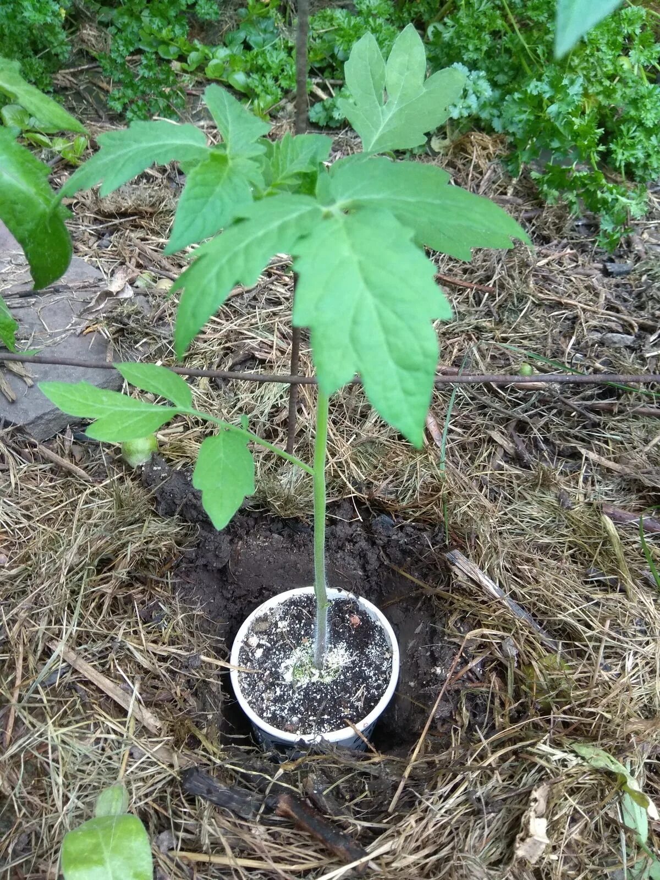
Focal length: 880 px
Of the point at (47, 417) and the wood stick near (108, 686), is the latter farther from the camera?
no
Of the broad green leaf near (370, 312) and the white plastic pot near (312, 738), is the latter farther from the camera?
yes
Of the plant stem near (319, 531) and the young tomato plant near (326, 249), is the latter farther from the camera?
no
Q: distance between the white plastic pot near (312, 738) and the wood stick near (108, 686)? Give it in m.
around 0.11 metres
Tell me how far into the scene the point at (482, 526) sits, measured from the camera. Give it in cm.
around 54 centimetres
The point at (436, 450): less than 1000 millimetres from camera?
yes
